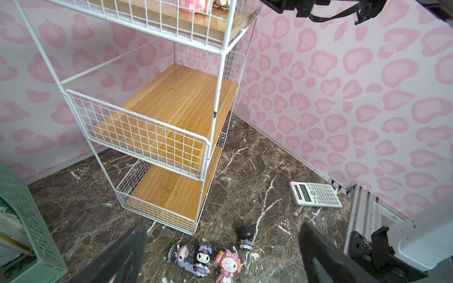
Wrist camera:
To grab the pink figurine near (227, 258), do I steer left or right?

right

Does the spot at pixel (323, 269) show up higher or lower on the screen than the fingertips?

lower

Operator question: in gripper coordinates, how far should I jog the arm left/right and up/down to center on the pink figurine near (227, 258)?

right 0.5 in, down 11.4 in

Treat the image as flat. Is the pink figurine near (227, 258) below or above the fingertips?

below

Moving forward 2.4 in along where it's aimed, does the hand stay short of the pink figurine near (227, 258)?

yes

